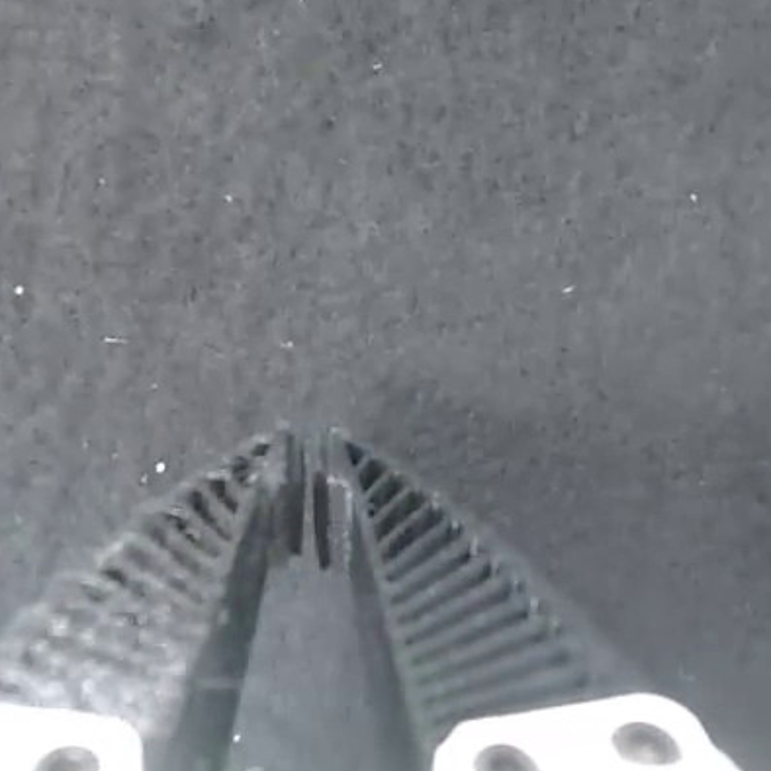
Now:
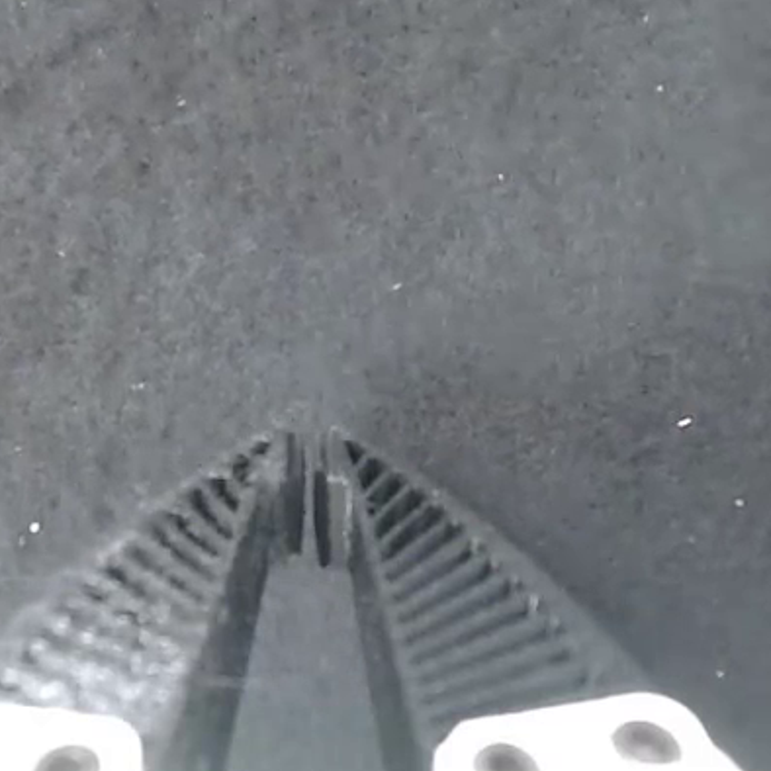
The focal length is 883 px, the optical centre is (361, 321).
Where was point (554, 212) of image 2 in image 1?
[745, 242]
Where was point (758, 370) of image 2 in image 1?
out of view
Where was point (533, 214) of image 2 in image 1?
[723, 240]
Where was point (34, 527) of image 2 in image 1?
[159, 466]
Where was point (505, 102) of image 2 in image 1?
[714, 122]
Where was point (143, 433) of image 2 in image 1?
[285, 392]
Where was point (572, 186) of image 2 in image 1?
[768, 219]
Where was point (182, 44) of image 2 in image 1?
[390, 6]
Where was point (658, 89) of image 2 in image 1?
out of view
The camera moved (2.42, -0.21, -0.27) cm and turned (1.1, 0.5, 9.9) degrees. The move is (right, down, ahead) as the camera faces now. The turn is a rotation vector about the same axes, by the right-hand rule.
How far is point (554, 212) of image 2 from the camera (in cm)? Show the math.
Match in image 1: (745, 242)
Lens distortion: small
Corrected for the turn = (745, 242) rotated by (-1.1, -0.5, -9.9) degrees = (717, 195)
Disparity in x = 717 − 554 = 163 px
Pixels from centre = 717 − 361 = 356 px
Depth = (focal length × move right − pixels from centre × move ahead) ÷ disparity = (883 × 2.42 − 356 × (-0.27)) ÷ 163 = (2136.86 − (-96.12)) ÷ 163 = 2232.98 ÷ 163 = 13.7 cm
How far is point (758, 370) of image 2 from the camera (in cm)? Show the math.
Match in image 1: out of view, so can't triangulate
Depth ≈ 13.4 cm
